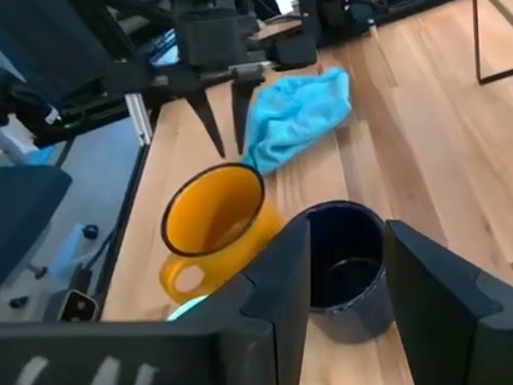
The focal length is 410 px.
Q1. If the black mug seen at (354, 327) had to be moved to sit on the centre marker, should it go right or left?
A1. left

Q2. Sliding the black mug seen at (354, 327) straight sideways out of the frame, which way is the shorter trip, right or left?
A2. right

